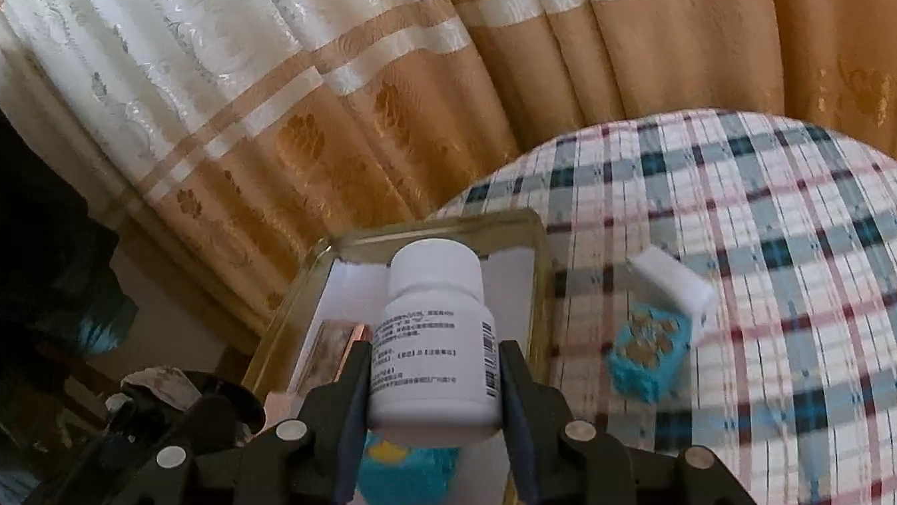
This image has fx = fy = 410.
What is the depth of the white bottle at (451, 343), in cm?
10.4
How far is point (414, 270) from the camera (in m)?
0.11
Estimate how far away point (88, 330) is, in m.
0.58
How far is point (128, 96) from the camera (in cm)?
61.1
